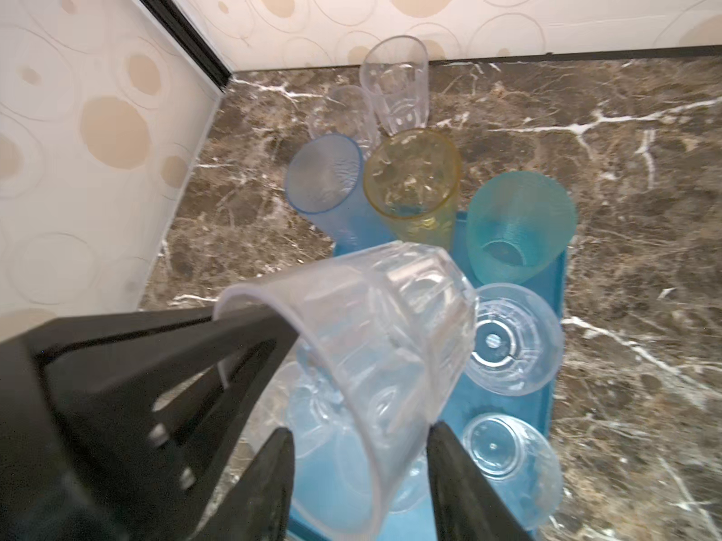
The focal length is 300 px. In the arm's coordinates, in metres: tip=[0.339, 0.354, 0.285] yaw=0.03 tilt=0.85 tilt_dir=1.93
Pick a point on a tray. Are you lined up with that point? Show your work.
Tray: pixel (471, 401)
Where the gripper would land if it went straight down: (442, 394)
Offset right in the image ≈ 0.029 m
Offset up in the image ≈ -0.006 m
Image right, in the arm's axes = (cos(yaw), sin(yaw)) = (cos(0.03), sin(0.03)) = (1.000, 0.030)
Image up, in the arm's axes = (-sin(yaw), cos(yaw)) = (-0.030, 1.000)
Move = offset right × image right + offset up × image up = 0.029 × (1.000, 0.030) + (-0.006) × (-0.030, 1.000) = (0.029, -0.005) m
Goal = tip + move = (0.339, 0.354) + (0.029, -0.005) = (0.368, 0.349) m
Distance to move = √(0.029² + (-0.005)²) = 0.029 m
Lined up (within 0.02 m)? 0.029 ≥ 0.02, so no
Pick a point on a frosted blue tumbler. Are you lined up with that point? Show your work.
Frosted blue tumbler: pixel (323, 188)
Where the gripper would land if it went straight down: (442, 394)
Offset right in the image ≈ -0.097 m
Offset up in the image ≈ 0.200 m
Image right, in the arm's axes = (cos(yaw), sin(yaw)) = (cos(0.03), sin(0.03)) = (1.000, 0.030)
Image up, in the arm's axes = (-sin(yaw), cos(yaw)) = (-0.030, 1.000)
Move = offset right × image right + offset up × image up = -0.097 × (1.000, 0.030) + 0.200 × (-0.030, 1.000) = (-0.103, 0.197) m
Goal = tip + move = (0.339, 0.354) + (-0.103, 0.197) = (0.236, 0.551) m
Distance to move = √((-0.103)² + 0.197²) = 0.222 m
Lined up (within 0.02 m)? 0.222 ≥ 0.02, so no
